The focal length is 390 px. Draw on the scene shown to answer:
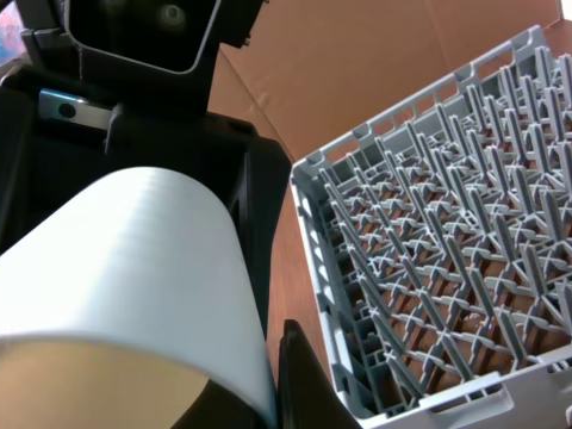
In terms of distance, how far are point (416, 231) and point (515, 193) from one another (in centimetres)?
13.5

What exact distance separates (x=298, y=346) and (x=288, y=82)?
788 mm

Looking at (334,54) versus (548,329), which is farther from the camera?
(334,54)

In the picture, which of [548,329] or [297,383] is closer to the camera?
[297,383]

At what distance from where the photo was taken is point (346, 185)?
71.6 cm

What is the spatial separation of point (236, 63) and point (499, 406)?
27.80 inches

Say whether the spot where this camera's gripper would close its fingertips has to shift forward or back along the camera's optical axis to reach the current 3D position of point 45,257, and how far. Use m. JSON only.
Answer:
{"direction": "back", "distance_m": 0.020}

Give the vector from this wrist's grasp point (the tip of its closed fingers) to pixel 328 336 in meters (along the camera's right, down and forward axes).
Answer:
(0.049, 0.095, 0.317)

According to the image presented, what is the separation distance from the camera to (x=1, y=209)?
3.88 inches

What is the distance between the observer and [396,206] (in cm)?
62.7

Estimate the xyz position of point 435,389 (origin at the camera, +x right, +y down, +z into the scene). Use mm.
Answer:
(157, 184, 414)

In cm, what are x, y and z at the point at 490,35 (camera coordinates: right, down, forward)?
(40.6, -35.7, 78.4)

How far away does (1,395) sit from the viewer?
0.287 ft

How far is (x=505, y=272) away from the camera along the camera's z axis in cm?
45.3

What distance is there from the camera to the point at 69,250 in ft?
0.252

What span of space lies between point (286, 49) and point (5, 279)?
782mm

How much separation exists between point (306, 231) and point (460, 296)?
0.216m

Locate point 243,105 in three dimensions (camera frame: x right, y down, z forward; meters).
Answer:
(-0.092, -0.235, 0.830)

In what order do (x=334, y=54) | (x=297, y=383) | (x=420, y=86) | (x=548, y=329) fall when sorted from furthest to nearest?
(x=420, y=86) > (x=334, y=54) > (x=548, y=329) > (x=297, y=383)

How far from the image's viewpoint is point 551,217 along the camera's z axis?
0.457 metres

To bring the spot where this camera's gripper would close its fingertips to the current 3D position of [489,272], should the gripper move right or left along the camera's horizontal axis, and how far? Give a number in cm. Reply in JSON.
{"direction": "right", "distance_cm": 25.0}

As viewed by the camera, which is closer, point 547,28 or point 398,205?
point 398,205

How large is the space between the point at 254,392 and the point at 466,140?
2.173ft

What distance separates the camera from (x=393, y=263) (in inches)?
21.53

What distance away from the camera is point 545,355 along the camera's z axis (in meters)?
0.300

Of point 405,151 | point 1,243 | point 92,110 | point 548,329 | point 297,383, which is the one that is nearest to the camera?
point 297,383

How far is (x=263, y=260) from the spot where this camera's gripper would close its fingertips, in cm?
3.9
